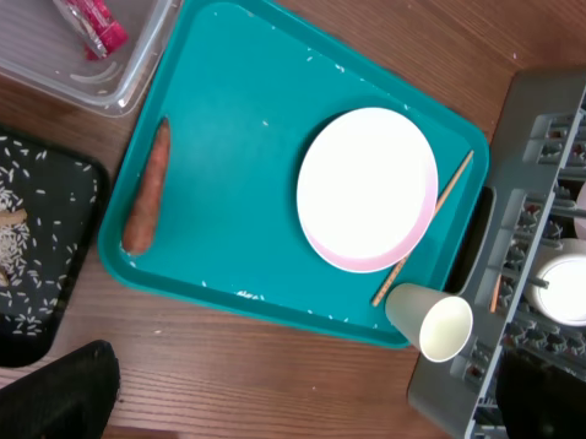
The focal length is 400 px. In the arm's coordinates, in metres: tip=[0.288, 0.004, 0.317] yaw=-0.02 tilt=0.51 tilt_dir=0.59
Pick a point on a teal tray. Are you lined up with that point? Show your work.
Teal tray: pixel (260, 77)
Spot straight below the gripper: (169, 203)
Error right in the picture ≈ 0.093 m
Error up in the picture ≈ 0.123 m
Picture right, in the arm's axes = (cos(yaw), sin(yaw)) = (cos(-0.02), sin(-0.02)) = (1.000, -0.020)
Picture up, in the arm's axes = (-sin(yaw), cos(yaw)) = (0.020, 1.000)
Move = error right · picture right + error up · picture up = 0.093 · (1.000, -0.020) + 0.123 · (0.020, 1.000) = (0.095, 0.121) m
Target = tip + move = (0.288, 0.004) + (0.095, 0.121) = (0.383, 0.125) m
Distance to move = √(0.095² + 0.121²) = 0.154 m
Lined up (within 0.02 m)? 0.154 ≥ 0.02, so no
